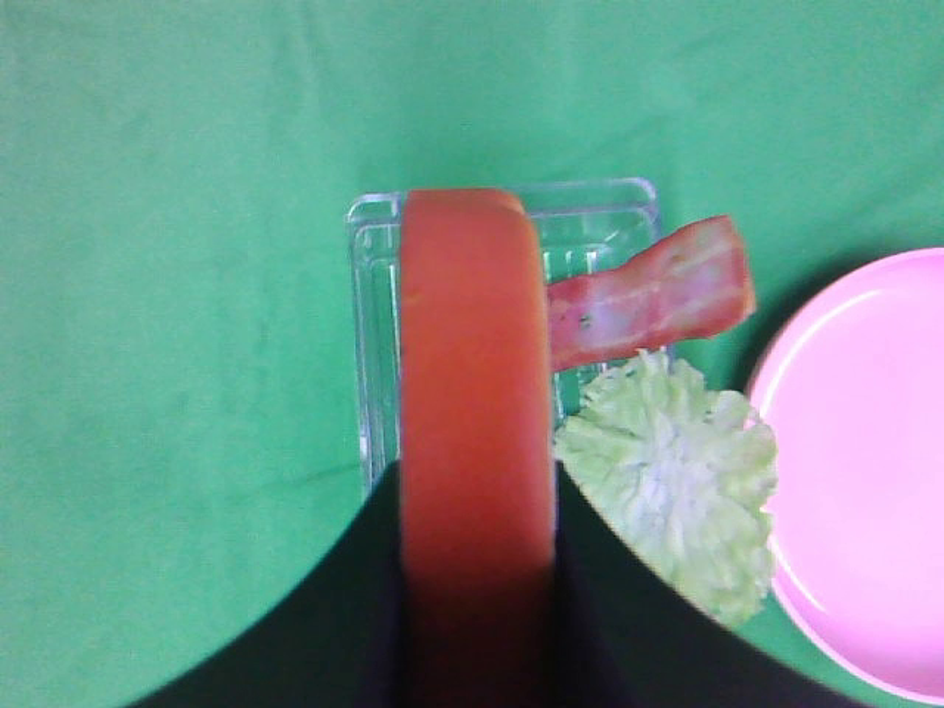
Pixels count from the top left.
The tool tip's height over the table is two hundred twenty-three millimetres.
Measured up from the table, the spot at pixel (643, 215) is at forty-five millimetres.
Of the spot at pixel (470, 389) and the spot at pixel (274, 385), the spot at pixel (470, 389) is higher.
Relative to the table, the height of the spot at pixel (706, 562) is sixty-one millimetres.
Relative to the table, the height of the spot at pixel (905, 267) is twenty-eight millimetres.
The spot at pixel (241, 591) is zero millimetres above the table.
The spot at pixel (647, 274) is forty-five millimetres above the table.
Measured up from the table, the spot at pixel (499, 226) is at two hundred fifty-nine millimetres.
